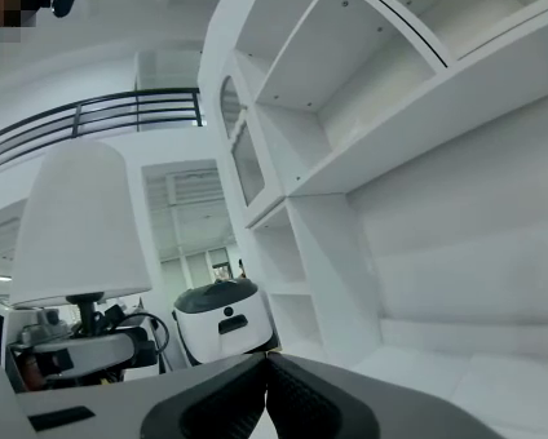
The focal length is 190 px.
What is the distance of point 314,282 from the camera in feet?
1.523

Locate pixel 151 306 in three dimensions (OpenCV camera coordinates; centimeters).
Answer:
(-107.1, 72.8, 141.1)

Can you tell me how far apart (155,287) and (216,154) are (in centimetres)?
144.5

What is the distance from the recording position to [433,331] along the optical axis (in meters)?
0.378

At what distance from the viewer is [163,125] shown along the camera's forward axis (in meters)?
2.314

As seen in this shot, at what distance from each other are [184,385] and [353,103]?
0.711 meters

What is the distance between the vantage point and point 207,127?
7.098 feet

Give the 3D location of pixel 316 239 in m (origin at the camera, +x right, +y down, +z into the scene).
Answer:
(0.111, 0.051, 0.505)

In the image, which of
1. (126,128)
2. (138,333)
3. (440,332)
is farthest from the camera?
(126,128)

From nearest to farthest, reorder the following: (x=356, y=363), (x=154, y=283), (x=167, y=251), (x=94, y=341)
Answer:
1. (x=94, y=341)
2. (x=356, y=363)
3. (x=154, y=283)
4. (x=167, y=251)

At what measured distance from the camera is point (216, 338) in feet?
2.897

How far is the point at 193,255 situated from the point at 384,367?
3.814m

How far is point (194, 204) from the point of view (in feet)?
10.881

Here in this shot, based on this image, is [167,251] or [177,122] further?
[167,251]

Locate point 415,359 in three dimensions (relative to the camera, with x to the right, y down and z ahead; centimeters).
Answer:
(37.9, 35.0, 36.3)

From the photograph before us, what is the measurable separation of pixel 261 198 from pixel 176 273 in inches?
143.42

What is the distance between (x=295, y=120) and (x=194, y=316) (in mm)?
1020

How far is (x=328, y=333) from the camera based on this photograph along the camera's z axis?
0.437m

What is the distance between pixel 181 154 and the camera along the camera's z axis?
1989mm

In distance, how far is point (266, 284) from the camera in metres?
0.695

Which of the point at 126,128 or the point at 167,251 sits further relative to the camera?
the point at 167,251

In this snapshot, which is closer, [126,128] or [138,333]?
[138,333]

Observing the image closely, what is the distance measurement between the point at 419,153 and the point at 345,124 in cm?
26.1
